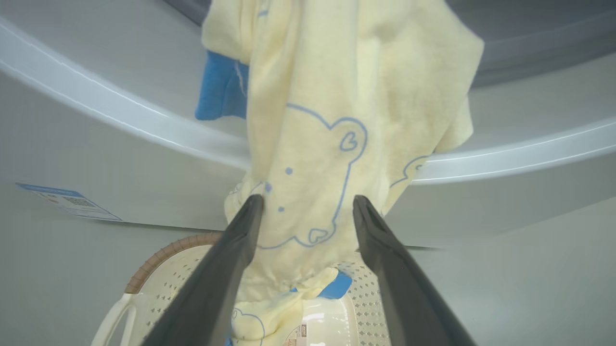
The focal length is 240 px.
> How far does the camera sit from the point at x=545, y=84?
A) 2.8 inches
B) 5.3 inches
B)
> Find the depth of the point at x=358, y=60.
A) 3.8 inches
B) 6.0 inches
A)
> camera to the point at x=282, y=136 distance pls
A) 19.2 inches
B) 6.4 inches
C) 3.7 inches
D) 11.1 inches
C)
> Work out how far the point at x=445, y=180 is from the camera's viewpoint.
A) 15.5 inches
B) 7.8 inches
B)
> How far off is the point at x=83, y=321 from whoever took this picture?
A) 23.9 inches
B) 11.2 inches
B)
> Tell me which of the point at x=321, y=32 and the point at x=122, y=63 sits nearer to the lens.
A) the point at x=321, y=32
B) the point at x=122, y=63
A)
